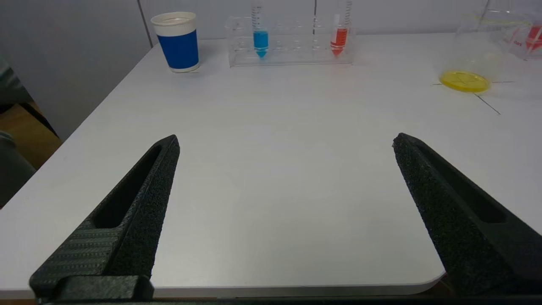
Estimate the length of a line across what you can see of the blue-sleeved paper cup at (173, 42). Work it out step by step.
Actual span ≈ 6.3 cm
Endpoints: (160, 43), (196, 41)
Span in the image = √((196 - 160)² + (43 - 41)²) = 36 px
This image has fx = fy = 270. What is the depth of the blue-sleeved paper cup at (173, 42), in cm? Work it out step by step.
Depth = focal length × actual span / span in the image = 270 × 6.3 / 36 = 47.2 cm
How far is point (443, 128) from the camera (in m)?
0.358
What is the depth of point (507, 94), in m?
0.419
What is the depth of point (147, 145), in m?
0.353
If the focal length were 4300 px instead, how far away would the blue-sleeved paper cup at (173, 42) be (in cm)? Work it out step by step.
Depth = focal length × actual span / span in the image = 4300 × 6.3 / 36 = 752.5 cm
